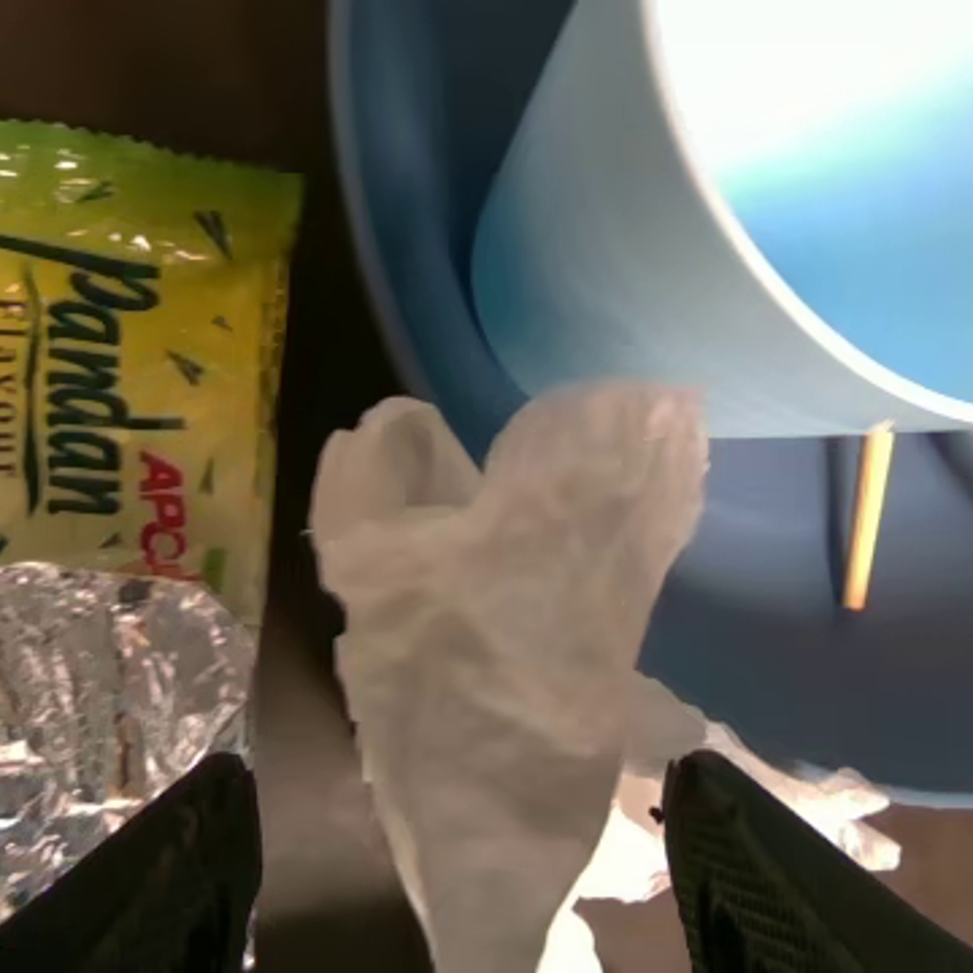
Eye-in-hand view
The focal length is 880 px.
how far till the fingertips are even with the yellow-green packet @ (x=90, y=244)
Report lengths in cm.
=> Something like 6.2 centimetres.
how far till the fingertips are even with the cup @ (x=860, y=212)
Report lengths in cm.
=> Something like 7.2 centimetres.
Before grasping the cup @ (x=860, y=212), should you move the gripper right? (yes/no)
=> Yes.
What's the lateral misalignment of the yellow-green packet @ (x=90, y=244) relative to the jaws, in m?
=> About 0.053 metres left.
